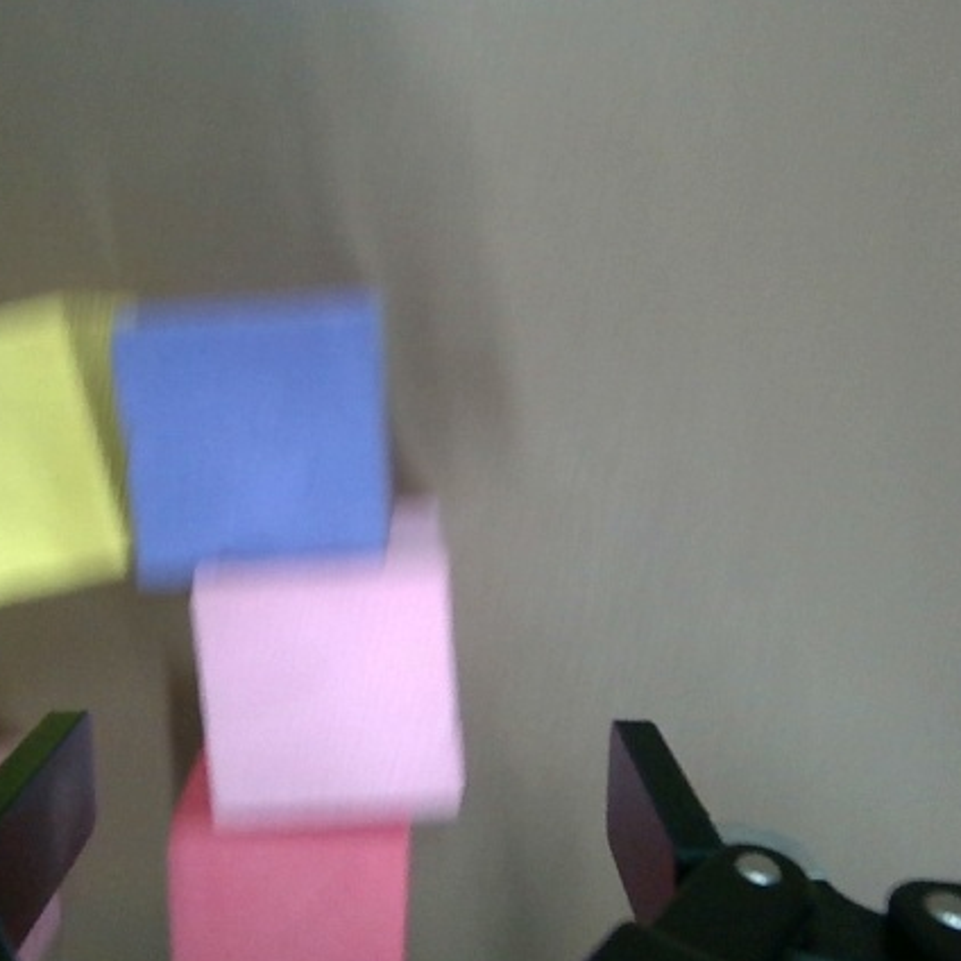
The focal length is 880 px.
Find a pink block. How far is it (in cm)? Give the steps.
Location: (257, 898)
Edge pixels: (168, 862), (406, 862)
Apparent size = 406 - 168 = 238 px
Real size ≈ 5.7 cm
Depth = focal length · real size / apparent size = 880 · 5.7 / 238 = 21.1 cm
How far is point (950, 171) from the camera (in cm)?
24.4
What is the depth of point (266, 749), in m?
0.21
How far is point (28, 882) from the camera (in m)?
0.12
